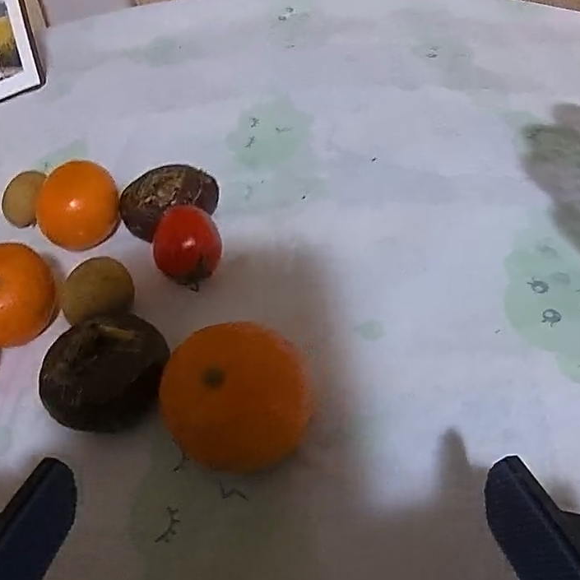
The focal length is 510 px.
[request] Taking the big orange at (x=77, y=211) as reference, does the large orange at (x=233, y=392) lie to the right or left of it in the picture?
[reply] right
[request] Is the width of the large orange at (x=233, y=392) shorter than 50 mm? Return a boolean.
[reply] true
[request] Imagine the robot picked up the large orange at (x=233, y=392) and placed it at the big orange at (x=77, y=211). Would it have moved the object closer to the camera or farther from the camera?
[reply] farther
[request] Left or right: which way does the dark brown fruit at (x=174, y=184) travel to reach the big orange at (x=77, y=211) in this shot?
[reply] left
